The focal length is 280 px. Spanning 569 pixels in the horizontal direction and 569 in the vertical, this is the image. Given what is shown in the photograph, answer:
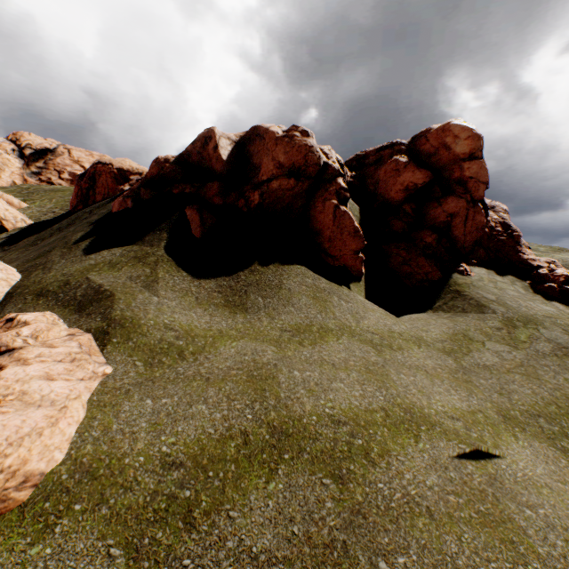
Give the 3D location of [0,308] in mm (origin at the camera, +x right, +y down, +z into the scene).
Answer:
(-7703, 639, 7715)

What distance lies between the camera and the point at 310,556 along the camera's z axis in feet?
12.6

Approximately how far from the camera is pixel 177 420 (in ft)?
16.9

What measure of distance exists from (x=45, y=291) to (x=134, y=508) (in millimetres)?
6774

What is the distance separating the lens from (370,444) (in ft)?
17.1

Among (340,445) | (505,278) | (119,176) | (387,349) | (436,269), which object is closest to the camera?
(340,445)

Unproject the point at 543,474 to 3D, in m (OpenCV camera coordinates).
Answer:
(5.39, 3.95, 5.92)

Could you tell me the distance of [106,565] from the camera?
3506 mm

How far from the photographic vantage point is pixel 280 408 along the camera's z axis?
18.3ft

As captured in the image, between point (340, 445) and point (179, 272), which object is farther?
point (179, 272)

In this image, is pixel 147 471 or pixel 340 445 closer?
pixel 147 471

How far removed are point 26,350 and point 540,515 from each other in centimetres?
981

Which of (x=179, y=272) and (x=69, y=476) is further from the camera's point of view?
(x=179, y=272)

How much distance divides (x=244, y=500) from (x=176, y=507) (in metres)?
0.96

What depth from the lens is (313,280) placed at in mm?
10336

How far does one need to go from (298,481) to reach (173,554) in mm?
1909

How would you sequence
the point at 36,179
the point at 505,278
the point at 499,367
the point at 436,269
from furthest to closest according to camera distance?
the point at 36,179 > the point at 505,278 > the point at 436,269 > the point at 499,367

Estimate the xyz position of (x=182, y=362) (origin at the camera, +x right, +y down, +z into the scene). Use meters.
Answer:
(-2.32, 1.77, 6.47)

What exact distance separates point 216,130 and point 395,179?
418 inches

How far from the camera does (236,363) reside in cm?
650

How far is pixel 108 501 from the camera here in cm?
397

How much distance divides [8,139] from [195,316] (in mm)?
59585

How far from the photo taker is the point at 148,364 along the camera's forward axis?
6.25 meters
